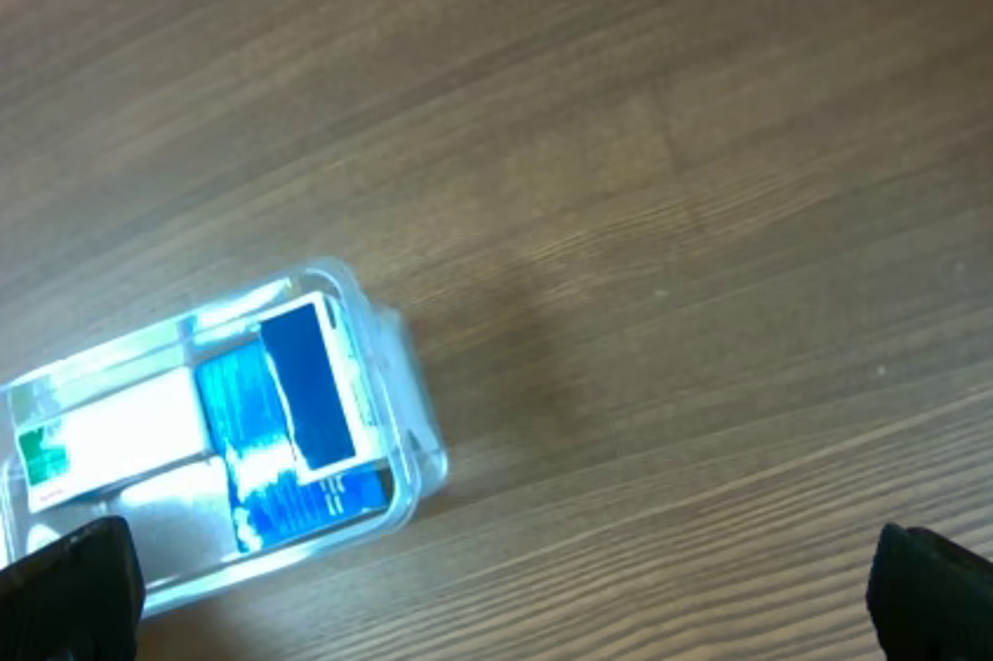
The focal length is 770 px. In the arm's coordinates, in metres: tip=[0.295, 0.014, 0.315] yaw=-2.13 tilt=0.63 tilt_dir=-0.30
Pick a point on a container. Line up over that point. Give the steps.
Container: pixel (236, 429)
Going straight down, the gripper lands at: (639, 445)
Offset right in the image ≈ -0.219 m
Offset up in the image ≈ 0.007 m
Image right, in the arm's axes = (cos(yaw), sin(yaw)) = (cos(-2.13), sin(-2.13)) = (-0.531, -0.848)
Image up, in the arm's axes = (-sin(yaw), cos(yaw)) = (0.848, -0.531)
Move = offset right × image right + offset up × image up = -0.219 × (-0.531, -0.848) + 0.007 × (0.848, -0.531) = (0.122, 0.182) m
New position = tip + move = (0.295, 0.014) + (0.122, 0.182) = (0.417, 0.196) m
Length of the move = √(0.122² + 0.182²) = 0.219 m
Already lined up (within 0.02 m)? 0.219 ≥ 0.02, so no
